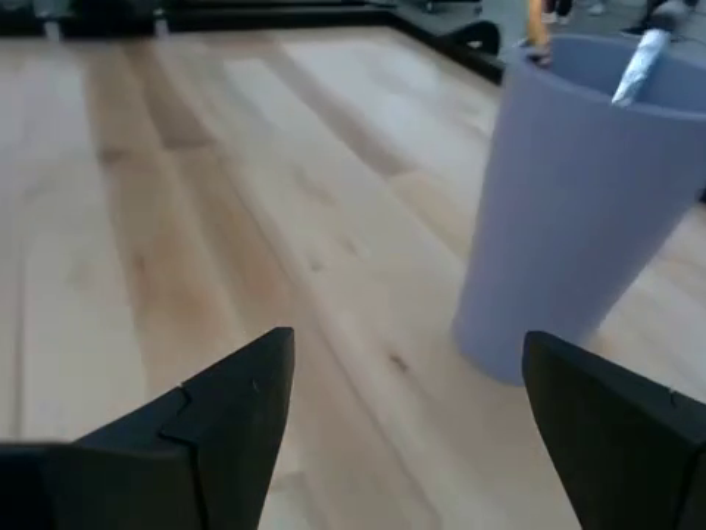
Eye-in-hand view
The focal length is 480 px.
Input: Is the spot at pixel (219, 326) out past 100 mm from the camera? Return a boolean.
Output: True
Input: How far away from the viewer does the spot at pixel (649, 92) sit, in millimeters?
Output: Approx. 180 mm.
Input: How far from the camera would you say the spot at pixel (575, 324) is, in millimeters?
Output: Approx. 188 mm.
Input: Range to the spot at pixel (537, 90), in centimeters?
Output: Approx. 14.4 cm.
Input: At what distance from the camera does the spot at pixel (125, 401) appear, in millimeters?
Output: Approx. 192 mm.
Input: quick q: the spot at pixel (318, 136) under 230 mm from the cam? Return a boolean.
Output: False
